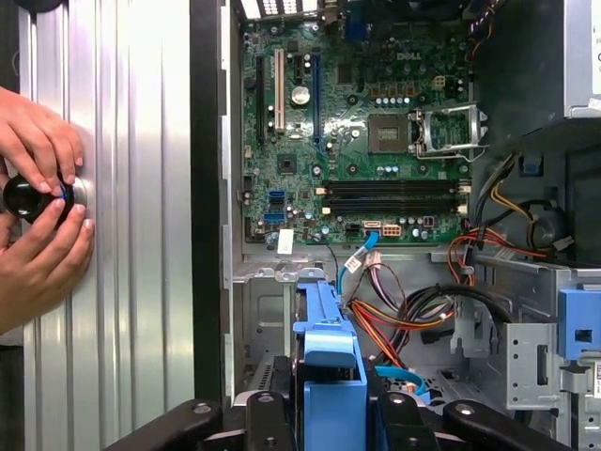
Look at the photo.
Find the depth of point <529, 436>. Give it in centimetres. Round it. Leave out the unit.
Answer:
9
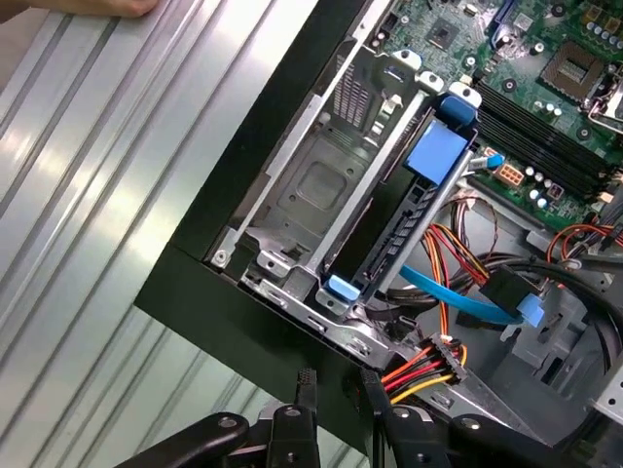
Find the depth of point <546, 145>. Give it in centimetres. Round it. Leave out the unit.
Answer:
32
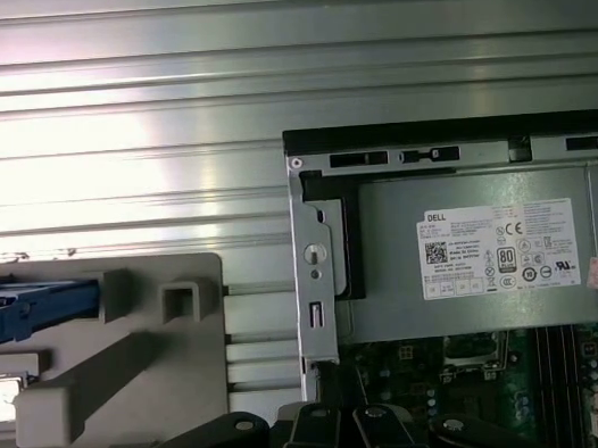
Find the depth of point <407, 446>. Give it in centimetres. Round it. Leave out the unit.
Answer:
9
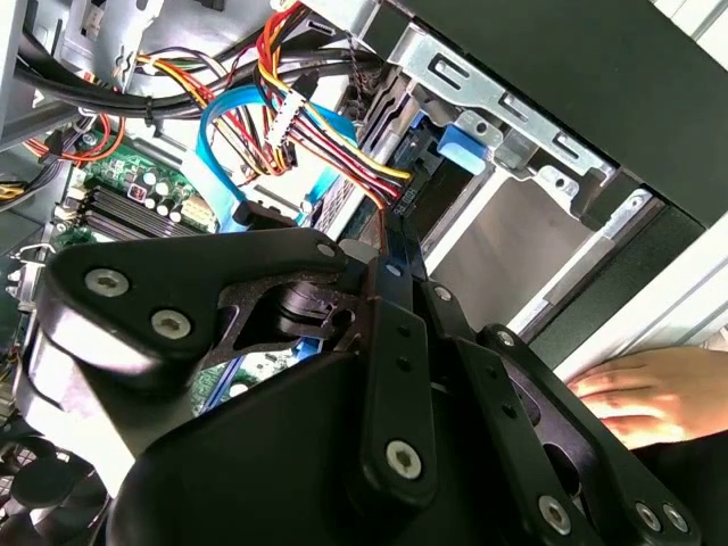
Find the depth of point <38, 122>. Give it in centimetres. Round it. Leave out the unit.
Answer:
23
